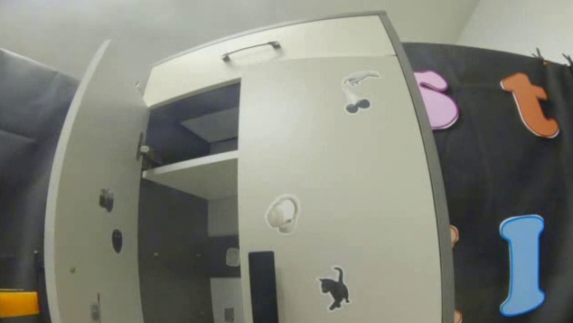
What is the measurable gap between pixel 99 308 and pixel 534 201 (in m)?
1.019

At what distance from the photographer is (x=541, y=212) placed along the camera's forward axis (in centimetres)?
57.0

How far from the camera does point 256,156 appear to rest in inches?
15.47

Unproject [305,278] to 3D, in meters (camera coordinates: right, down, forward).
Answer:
(0.022, 0.153, 0.312)

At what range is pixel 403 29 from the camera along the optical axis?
77.45 inches

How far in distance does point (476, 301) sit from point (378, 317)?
52.3 centimetres

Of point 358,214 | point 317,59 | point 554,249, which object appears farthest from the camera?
point 554,249

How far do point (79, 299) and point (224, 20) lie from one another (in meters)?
2.065

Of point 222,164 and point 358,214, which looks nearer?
point 358,214

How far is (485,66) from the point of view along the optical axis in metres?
0.761

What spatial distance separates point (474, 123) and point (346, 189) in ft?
1.999

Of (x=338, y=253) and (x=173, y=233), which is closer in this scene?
(x=338, y=253)

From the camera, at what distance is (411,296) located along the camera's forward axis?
0.276 metres

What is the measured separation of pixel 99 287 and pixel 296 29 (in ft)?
2.033

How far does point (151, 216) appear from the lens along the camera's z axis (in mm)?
502

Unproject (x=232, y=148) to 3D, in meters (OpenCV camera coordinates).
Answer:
(-0.144, -0.042, 0.778)

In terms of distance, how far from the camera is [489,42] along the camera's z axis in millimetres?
1429

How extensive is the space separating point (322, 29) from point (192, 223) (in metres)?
0.549

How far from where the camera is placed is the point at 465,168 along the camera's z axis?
0.677 meters

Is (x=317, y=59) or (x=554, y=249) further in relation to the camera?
(x=554, y=249)

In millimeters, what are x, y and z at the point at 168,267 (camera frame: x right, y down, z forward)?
(-241, 225, 508)

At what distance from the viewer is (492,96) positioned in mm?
719

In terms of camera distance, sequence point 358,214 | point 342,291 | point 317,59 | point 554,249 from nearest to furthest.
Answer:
1. point 342,291
2. point 358,214
3. point 317,59
4. point 554,249
